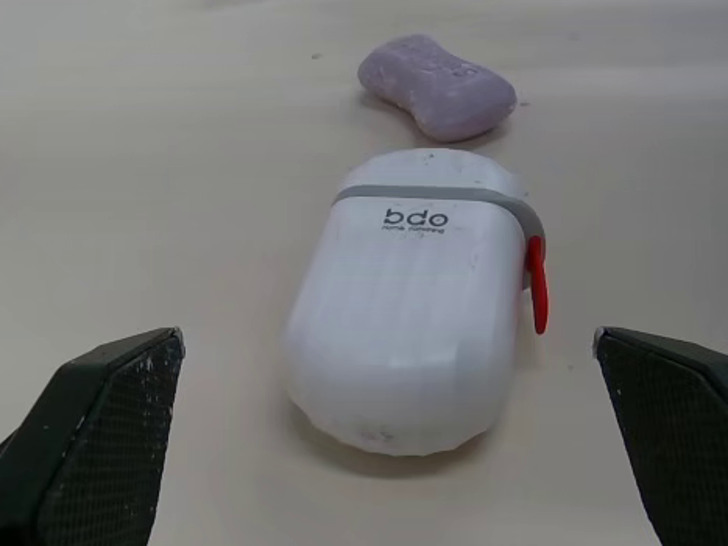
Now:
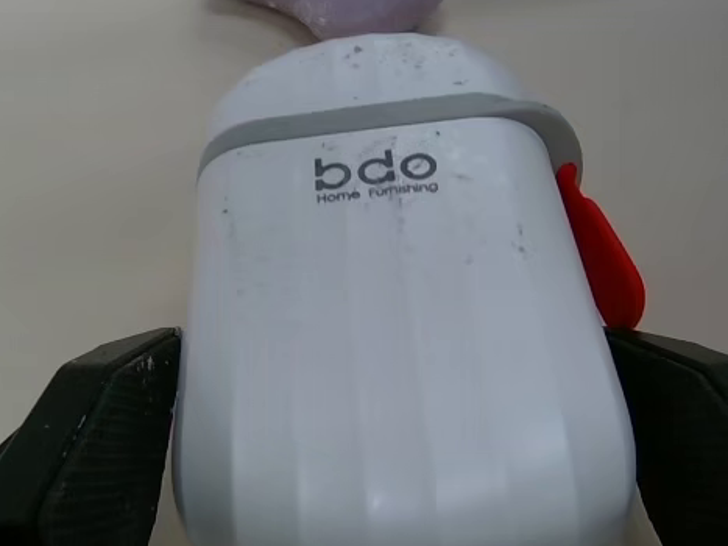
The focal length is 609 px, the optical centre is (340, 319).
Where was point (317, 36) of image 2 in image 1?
[420, 129]
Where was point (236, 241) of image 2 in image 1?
[327, 227]
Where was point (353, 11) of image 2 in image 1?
[444, 117]
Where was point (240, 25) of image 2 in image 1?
[376, 116]
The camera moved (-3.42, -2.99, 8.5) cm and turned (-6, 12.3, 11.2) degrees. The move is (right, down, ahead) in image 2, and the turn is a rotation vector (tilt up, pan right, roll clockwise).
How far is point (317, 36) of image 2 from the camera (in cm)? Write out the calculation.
Same point in image 1: (420, 129)
Lens distortion: small
Without the rotation = (420, 129) rotated by (6, -12.3, -11.2) degrees = (243, 57)
Parallax in x = 243 - 317 = -74 px
Pixels from centre = 243 - 340 = -97 px
Depth = (focal length · move right - pixels from centre · move ahead) / parallax = (609 · (-3.42) - (-97) · 8.5) / (-74) = (-2082.78 - (-824.5)) / (-74) = -1258.28 / (-74) = 17.0 cm
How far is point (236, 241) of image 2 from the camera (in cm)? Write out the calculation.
Same point in image 1: (327, 227)
Lens distortion: small
Without the rotation = (327, 227) rotated by (6, -12.3, -11.2) degrees = (167, 174)
Parallax in x = 167 - 236 = -69 px
Pixels from centre = 167 - 340 = -173 px
Depth = (focal length · move right - pixels from centre · move ahead) / parallax = (609 · (-3.42) - (-173) · 8.5) / (-69) = (-2082.78 - (-1470.5)) / (-69) = -612.28 / (-69) = 8.9 cm
